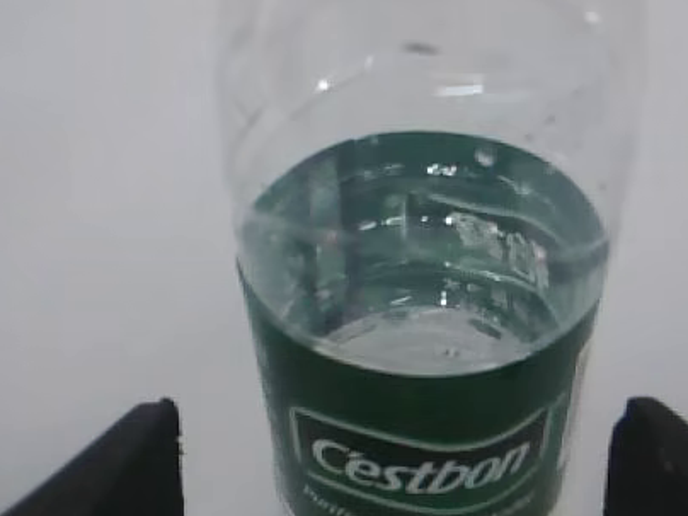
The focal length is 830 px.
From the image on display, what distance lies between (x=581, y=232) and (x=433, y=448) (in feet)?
0.440

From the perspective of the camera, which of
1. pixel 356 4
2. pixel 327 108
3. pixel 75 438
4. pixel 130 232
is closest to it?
pixel 75 438

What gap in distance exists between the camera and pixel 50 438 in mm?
211

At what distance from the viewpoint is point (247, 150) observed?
300 mm

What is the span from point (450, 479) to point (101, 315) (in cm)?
14.1

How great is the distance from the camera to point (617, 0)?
0.372m

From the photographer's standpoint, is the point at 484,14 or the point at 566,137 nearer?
the point at 566,137

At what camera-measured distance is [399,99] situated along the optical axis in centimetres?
32.0

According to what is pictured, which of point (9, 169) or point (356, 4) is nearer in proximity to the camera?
point (9, 169)

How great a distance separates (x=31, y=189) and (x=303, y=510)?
0.180 m

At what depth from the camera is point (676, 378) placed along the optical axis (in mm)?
211

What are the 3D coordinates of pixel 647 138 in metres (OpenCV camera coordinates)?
(0.108, -0.042, 0.291)

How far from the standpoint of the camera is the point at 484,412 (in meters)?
0.120

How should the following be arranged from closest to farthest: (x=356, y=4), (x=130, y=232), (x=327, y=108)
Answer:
1. (x=130, y=232)
2. (x=327, y=108)
3. (x=356, y=4)

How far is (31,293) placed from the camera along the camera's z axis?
25.0cm

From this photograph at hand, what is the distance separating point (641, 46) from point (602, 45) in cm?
1.6

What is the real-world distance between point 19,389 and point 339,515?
115 millimetres

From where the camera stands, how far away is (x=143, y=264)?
0.843 feet

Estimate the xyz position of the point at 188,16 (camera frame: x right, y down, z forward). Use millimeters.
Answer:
(-69, -108, 379)

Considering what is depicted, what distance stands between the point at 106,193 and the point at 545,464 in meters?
0.192

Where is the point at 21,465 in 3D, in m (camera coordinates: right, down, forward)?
(-0.076, 0.049, 0.206)

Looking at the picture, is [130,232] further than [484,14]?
No

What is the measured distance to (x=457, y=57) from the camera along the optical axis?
34.4cm
